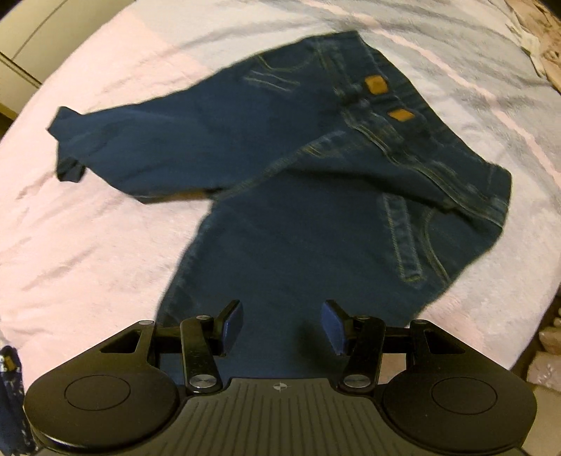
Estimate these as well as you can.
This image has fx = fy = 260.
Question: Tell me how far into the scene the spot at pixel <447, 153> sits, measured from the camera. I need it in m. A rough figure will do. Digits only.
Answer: 0.24

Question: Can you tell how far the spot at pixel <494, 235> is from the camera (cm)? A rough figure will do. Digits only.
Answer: 22

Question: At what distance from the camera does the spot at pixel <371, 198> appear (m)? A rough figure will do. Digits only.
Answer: 0.25

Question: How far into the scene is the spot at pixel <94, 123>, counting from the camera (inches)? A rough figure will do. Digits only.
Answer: 14

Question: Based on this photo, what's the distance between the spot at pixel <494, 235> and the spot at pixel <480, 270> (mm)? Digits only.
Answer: 44

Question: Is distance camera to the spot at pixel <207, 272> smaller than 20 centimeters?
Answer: nope

